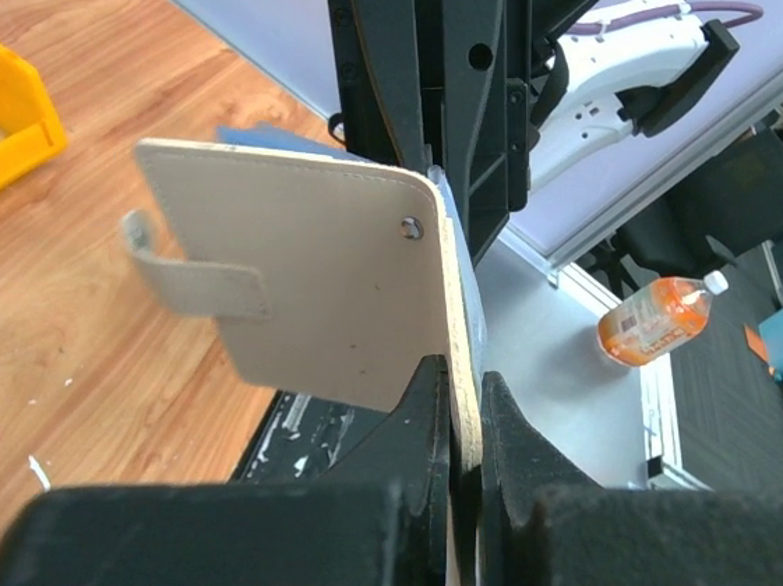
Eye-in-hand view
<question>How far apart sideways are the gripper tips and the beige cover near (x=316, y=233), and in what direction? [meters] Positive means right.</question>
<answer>-0.043</answer>
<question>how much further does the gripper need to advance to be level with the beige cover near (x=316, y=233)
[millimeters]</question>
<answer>36</answer>
